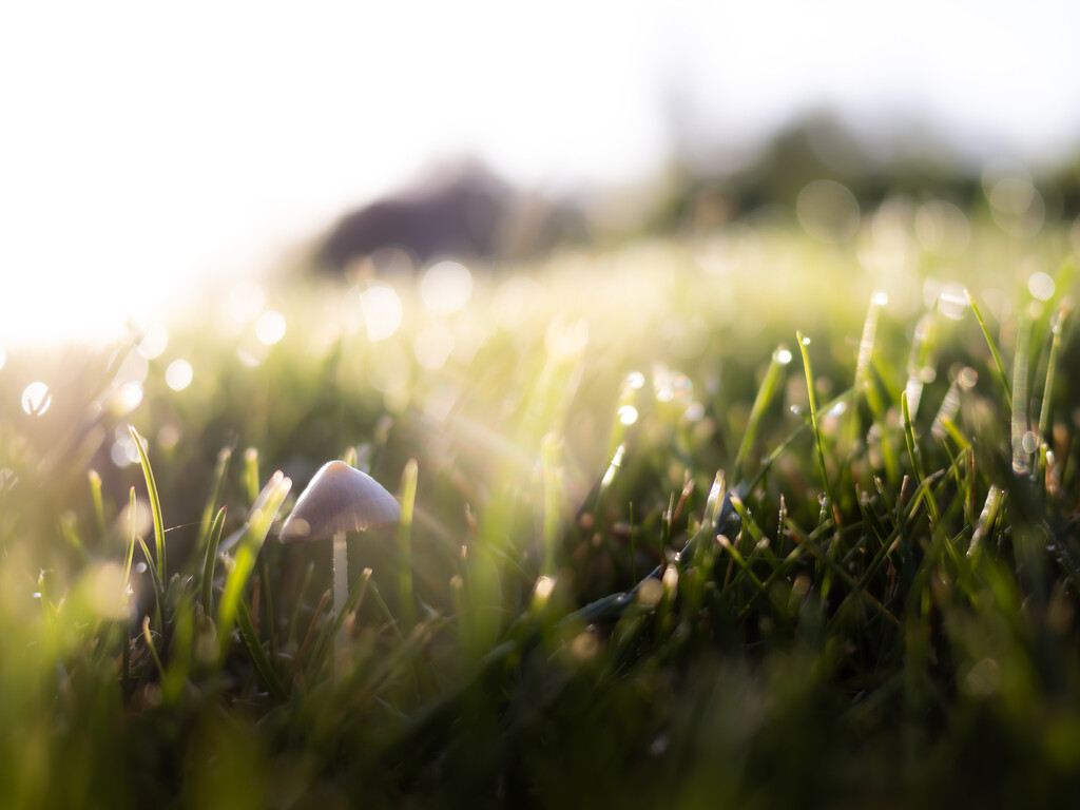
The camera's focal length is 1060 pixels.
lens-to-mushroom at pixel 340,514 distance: 16.4 cm
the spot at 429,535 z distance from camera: 20.0 cm
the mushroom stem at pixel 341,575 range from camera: 16.3 cm
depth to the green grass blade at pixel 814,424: 17.6 cm
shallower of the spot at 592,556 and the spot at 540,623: the spot at 540,623
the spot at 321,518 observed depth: 16.3 cm
